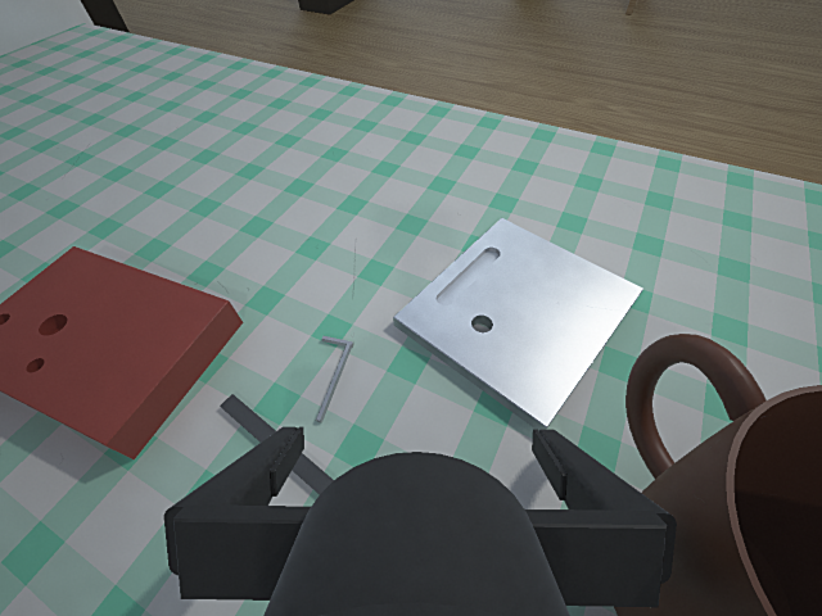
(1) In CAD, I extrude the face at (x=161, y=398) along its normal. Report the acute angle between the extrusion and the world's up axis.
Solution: about 90°
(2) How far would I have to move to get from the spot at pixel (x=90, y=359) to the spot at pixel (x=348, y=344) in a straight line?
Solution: about 12.7 centimetres
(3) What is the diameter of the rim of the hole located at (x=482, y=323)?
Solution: about 1.2 centimetres
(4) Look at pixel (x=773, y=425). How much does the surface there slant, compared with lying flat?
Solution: about 88°
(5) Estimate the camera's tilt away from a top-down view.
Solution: about 37°
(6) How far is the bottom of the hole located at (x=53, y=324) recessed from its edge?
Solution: about 0.8 centimetres
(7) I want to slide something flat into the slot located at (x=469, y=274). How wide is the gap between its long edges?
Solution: about 1.0 centimetres
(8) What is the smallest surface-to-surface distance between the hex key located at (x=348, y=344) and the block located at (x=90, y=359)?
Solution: about 5.1 centimetres
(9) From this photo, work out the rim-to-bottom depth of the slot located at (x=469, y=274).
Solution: about 0.4 centimetres
